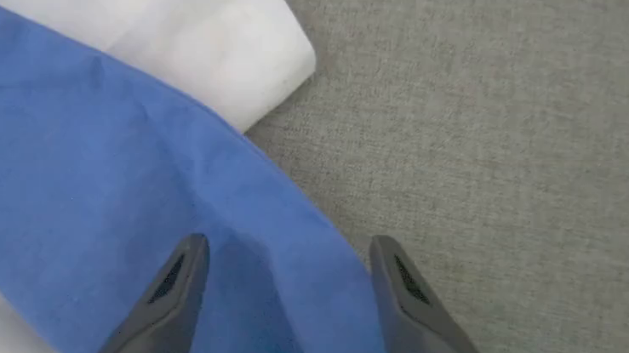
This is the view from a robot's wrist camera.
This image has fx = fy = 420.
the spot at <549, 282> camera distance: 14.5 cm
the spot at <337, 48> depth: 16.7 cm
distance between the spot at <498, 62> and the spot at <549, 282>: 8.4 cm
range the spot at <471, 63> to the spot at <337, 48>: 5.2 cm
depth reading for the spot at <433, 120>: 16.0 cm
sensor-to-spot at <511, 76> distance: 16.7 cm
